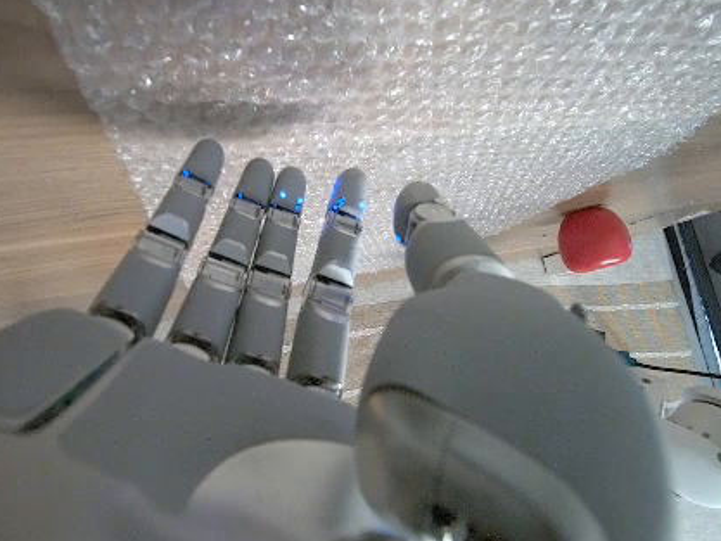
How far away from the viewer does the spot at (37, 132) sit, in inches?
Roughly 5.5 in.
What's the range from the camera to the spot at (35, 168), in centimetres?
Roughly 16.1 cm.
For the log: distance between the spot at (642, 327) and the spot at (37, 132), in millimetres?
Roughly 1269 mm.
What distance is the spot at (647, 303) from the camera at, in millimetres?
Roughly 1085 mm.
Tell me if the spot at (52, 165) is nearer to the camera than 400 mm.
Yes.
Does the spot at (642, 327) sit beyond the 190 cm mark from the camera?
No.
